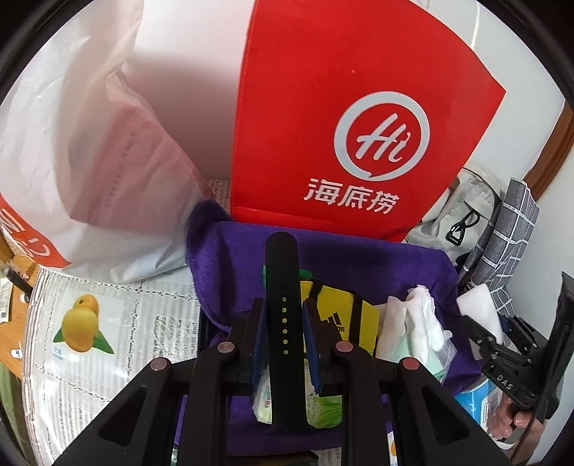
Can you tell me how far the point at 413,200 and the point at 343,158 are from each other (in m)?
0.101

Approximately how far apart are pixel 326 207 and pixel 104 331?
0.835 feet

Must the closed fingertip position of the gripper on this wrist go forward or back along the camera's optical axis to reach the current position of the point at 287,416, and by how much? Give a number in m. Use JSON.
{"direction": "back", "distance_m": 0.030}

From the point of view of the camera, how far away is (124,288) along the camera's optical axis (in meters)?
0.182

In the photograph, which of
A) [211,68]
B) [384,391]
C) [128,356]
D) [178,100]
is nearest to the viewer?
[384,391]

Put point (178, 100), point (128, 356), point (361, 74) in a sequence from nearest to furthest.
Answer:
point (361, 74) < point (128, 356) < point (178, 100)

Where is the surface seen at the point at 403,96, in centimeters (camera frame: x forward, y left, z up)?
(11.1, -8.5, 10.9)

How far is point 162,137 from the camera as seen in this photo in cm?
12.9

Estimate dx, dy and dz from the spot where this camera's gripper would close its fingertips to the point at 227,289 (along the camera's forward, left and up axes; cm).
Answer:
(6.8, 5.2, -0.3)

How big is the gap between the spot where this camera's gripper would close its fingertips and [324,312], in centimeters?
7.8

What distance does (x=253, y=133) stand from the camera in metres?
0.143

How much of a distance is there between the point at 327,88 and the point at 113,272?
0.218m

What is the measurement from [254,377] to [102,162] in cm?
12.7

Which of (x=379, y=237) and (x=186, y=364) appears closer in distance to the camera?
(x=186, y=364)

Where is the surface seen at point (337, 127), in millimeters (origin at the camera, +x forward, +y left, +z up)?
(138, -38, 87)

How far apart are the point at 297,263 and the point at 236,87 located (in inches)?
8.21

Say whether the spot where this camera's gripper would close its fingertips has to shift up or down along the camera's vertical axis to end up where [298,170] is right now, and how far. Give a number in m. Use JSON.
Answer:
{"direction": "up", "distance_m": 0.099}

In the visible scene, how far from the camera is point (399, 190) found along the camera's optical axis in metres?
0.189

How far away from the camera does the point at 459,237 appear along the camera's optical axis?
0.835 ft

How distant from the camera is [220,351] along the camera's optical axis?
75 mm

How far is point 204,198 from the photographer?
0.203 m

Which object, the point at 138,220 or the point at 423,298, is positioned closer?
the point at 138,220

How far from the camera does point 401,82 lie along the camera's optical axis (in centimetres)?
10.3

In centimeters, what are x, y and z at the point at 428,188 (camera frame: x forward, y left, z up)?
(18.8, -15.1, 6.3)

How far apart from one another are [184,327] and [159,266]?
0.061 meters

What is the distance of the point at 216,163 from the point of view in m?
0.275

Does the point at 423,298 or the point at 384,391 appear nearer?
the point at 384,391
